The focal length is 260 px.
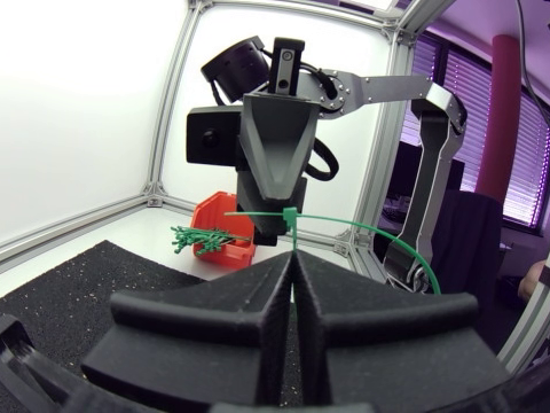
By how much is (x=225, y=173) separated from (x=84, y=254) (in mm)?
515

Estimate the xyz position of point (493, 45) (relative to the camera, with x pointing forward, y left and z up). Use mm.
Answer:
(1498, -2146, 1560)

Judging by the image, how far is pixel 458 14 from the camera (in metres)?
1.482

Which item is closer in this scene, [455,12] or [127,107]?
[127,107]

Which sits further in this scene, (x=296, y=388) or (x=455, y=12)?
(x=455, y=12)

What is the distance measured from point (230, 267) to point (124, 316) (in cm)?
54.5

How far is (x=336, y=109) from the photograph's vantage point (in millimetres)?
258

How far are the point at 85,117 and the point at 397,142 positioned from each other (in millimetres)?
872

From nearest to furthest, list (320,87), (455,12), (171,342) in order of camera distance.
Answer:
1. (171,342)
2. (320,87)
3. (455,12)

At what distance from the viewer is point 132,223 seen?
667mm

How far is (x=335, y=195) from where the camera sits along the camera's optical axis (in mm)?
809

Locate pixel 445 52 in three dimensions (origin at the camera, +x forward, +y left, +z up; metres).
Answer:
(1.925, -1.761, 1.587)

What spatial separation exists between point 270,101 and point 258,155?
4.6 cm

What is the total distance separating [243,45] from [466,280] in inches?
49.74

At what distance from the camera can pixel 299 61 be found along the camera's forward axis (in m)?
0.157

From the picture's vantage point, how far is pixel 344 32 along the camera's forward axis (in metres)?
0.687

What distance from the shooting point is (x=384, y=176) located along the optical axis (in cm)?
74.6

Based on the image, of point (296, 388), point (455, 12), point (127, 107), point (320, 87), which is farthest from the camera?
point (455, 12)

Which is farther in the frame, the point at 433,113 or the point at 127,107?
the point at 127,107

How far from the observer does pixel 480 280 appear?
0.888 m

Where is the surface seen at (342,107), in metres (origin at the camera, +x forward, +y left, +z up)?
(0.261, -0.072, 0.107)

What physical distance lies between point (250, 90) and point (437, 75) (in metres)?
2.755

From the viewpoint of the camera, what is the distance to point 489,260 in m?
0.861
